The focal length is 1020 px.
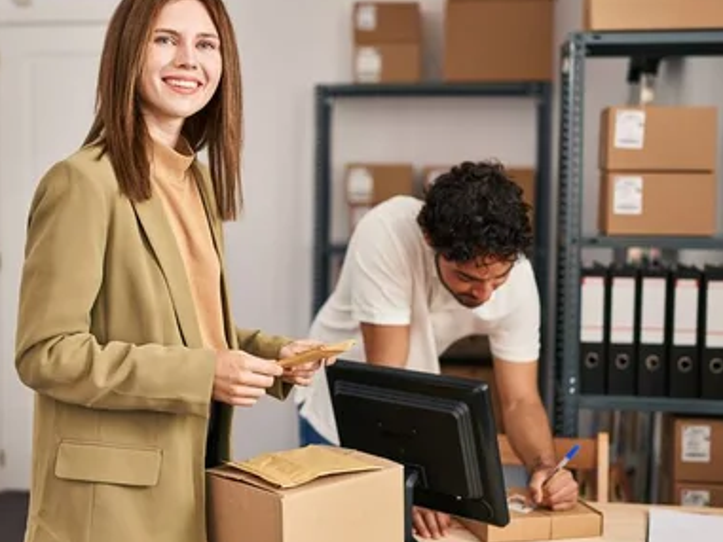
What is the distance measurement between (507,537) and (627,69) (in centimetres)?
261

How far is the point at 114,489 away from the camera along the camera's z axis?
1333 millimetres

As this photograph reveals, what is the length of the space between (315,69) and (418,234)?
2.13 m

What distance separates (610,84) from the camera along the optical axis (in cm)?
398

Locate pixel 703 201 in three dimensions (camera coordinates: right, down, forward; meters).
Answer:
(0.84, -0.17, 2.57)

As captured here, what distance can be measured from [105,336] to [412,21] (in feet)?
8.81

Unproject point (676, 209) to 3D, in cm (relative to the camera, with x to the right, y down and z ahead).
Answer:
(78, -15, 258)

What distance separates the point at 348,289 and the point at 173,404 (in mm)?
1103

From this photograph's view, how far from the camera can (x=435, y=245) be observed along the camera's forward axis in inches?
77.9

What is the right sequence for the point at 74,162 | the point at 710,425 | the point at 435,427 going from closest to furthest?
the point at 74,162, the point at 435,427, the point at 710,425

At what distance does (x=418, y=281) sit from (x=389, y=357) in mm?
182

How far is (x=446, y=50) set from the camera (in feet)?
12.2

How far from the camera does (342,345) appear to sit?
4.69 ft

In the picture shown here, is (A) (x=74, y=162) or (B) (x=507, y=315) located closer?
(A) (x=74, y=162)

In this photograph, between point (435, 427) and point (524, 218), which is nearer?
point (435, 427)

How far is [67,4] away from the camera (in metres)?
4.17

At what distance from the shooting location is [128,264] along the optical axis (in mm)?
1344

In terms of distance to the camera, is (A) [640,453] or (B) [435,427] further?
(A) [640,453]

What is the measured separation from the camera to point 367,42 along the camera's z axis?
3.82m

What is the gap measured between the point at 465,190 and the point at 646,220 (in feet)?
2.74

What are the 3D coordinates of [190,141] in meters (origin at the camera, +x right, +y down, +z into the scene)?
(-0.26, -0.20, 1.57)

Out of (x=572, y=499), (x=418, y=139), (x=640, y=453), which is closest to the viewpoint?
(x=572, y=499)

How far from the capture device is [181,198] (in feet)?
4.82
